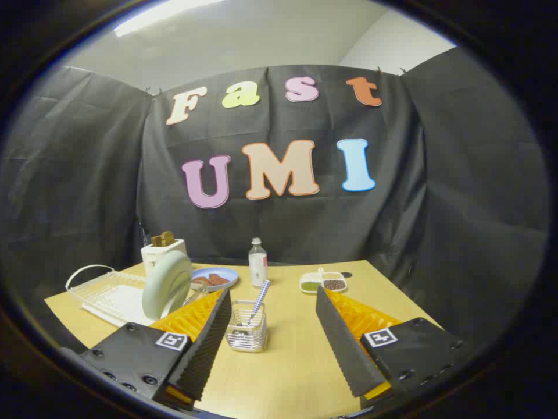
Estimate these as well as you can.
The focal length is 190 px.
From where the picture was taken, the spot at pixel <185, 88> is about 0.966 m away.
Along the camera's viewing axis, the spot at pixel <137, 163> is 0.941 m out.
Judging by eye, the spot at pixel <285, 269> is 0.784 m from the camera.
